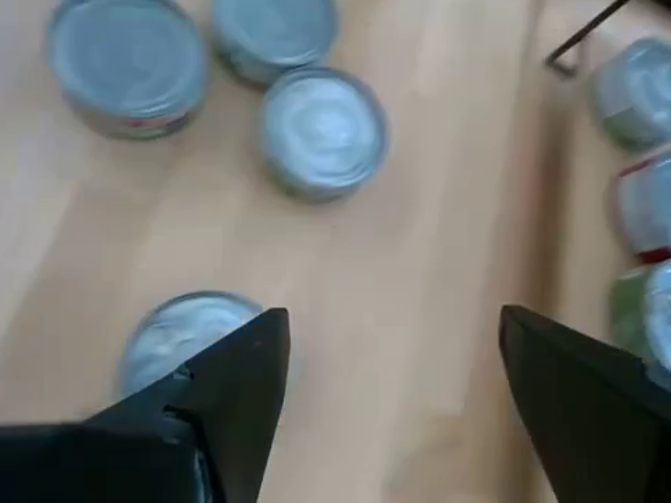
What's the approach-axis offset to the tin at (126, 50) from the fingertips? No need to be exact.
About 7 inches.
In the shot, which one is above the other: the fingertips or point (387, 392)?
The fingertips appear above point (387, 392) in the shot.
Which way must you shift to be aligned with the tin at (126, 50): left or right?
Looks like left.
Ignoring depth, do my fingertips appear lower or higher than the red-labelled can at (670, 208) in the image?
In the image, the fingertips appear lower than the red-labelled can at (670, 208).
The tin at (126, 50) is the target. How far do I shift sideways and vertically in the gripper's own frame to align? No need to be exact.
Shift 6 inches left and 3 inches up.
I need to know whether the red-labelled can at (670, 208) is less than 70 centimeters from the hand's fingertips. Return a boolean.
True
